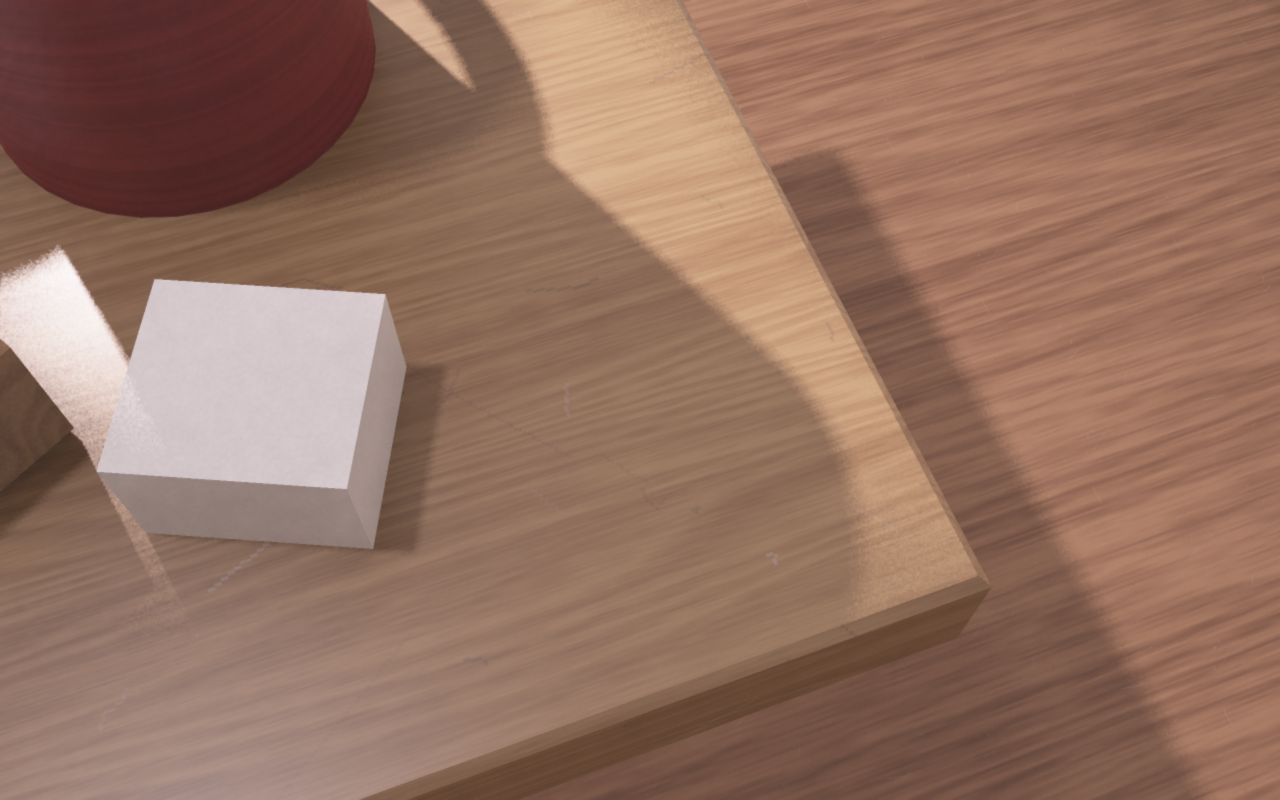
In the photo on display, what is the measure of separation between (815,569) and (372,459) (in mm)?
74

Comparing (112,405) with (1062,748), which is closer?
(112,405)

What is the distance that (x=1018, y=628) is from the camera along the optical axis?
2.891ft

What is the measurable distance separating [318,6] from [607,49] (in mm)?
63

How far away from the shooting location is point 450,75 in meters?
0.267

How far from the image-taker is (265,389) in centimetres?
20.4

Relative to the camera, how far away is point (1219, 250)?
1033 millimetres

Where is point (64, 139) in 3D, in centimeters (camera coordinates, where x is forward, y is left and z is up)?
(23.0, 10.1, 4.6)

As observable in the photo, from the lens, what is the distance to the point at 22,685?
0.205 meters

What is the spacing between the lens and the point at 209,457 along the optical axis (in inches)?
7.81

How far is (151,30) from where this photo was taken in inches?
8.26

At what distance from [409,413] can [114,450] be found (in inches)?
1.96

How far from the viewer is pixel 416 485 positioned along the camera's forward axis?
0.222m

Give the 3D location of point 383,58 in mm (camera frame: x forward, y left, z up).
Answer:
(269, 53, 70)

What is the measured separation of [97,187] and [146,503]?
6.9cm

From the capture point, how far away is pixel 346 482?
7.74 inches

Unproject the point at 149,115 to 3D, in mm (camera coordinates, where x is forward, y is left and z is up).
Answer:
(225, 84, 49)

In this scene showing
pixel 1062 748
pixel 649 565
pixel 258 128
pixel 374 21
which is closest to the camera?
pixel 649 565

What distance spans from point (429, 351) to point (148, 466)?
55mm

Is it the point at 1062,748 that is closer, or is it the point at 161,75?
the point at 161,75

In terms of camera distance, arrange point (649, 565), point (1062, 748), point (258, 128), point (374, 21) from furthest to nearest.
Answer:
point (1062, 748)
point (374, 21)
point (258, 128)
point (649, 565)

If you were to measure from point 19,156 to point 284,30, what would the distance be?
0.198 feet
